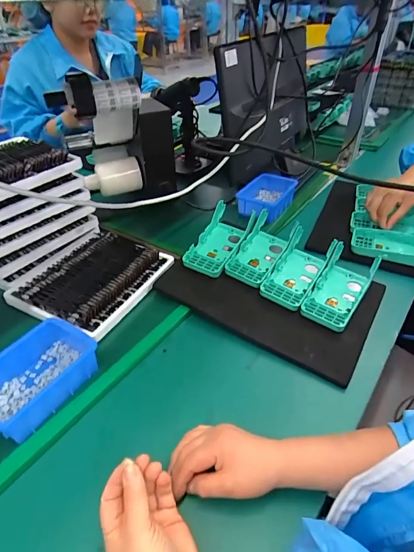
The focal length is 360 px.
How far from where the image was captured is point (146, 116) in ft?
2.355

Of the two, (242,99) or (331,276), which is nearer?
(331,276)

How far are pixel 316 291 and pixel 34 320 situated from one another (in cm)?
47.3

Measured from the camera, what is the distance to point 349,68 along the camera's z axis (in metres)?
2.264

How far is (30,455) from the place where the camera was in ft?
1.390

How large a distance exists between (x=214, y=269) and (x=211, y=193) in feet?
0.963

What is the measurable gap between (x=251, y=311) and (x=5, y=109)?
99.5cm

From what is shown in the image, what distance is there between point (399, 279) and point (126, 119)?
611mm

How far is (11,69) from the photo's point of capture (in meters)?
0.991

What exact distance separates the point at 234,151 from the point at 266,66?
211mm

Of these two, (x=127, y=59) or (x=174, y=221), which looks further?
(x=127, y=59)

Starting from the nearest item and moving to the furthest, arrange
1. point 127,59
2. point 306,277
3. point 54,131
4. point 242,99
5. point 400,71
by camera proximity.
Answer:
point 306,277 → point 242,99 → point 54,131 → point 127,59 → point 400,71

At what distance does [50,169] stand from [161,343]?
0.351 meters

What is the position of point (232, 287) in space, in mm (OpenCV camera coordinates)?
(45, 20, 618)

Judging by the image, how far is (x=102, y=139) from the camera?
0.759 m

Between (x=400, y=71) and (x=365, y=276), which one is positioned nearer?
(x=365, y=276)

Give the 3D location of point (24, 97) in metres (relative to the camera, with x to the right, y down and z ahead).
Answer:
(-0.536, -0.523, 1.047)

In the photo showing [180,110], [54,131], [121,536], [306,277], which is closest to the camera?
[121,536]

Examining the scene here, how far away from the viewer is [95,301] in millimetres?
561

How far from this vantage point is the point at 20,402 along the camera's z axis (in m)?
0.453

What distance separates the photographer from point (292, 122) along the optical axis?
3.023 feet

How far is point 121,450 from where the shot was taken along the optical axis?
1.580 ft

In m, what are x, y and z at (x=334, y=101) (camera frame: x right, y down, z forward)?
(0.498, -0.679, 1.392)
